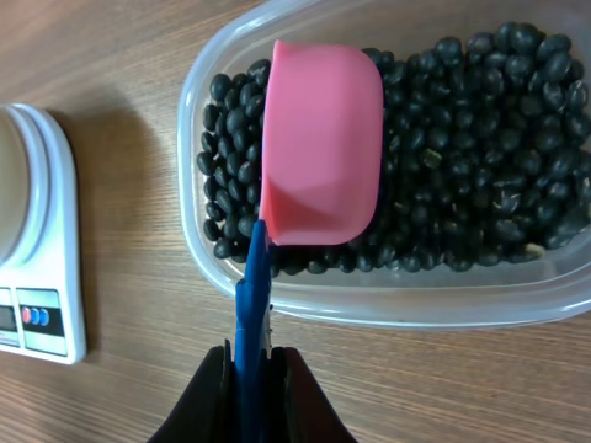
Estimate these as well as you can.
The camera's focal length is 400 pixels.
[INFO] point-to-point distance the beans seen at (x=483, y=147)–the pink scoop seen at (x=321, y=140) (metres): 0.081
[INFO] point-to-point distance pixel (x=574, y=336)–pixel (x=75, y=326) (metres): 0.311
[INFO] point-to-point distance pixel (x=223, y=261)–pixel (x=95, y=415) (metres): 0.242
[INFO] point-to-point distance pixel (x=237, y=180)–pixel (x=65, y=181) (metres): 0.209
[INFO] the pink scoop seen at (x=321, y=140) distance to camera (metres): 0.121
